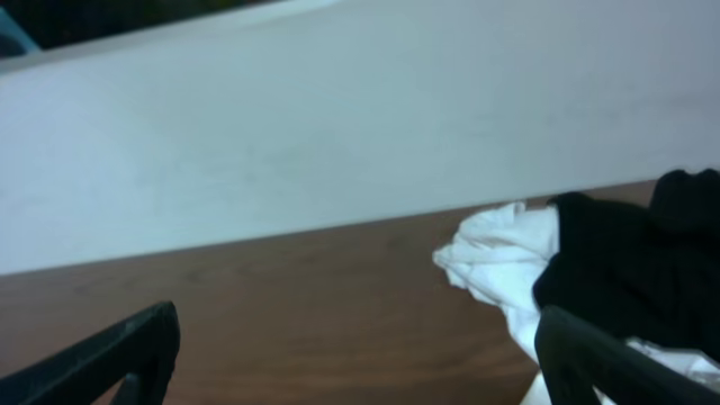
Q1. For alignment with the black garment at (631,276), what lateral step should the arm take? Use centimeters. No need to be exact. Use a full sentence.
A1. The lateral offset of the black garment at (631,276) from the gripper fingertips is 24 centimeters to the right.

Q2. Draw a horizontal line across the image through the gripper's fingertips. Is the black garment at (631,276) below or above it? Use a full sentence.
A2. The black garment at (631,276) appears above the gripper's fingertips in the image.

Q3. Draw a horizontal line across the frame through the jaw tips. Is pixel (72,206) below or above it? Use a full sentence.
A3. Pixel (72,206) appears above the jaw tips in the frame.

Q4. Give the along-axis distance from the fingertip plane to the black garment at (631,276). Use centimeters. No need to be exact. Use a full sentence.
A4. Along the gripper's pointing direction, the black garment at (631,276) lies ahead of the fingertips by 20 centimeters.

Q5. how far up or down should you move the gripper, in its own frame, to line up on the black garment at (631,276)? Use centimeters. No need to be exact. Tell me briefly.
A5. It's 12 centimeters down.

